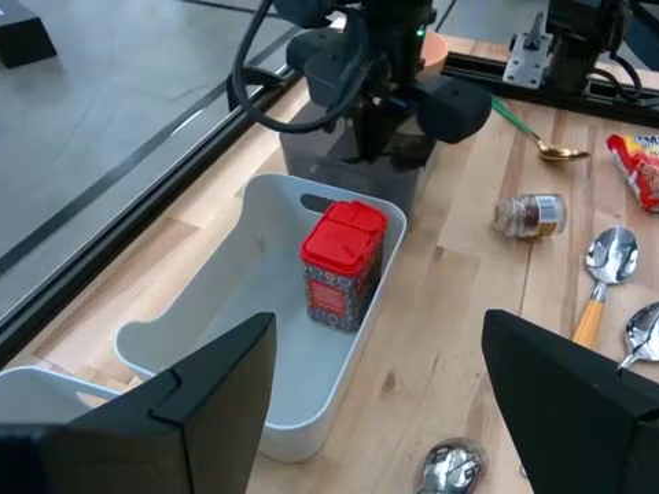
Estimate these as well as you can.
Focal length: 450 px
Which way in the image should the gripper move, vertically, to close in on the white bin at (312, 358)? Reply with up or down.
down
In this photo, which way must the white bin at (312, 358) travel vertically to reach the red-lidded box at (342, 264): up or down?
up
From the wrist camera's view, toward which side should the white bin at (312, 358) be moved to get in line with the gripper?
right
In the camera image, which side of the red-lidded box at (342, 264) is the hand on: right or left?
right
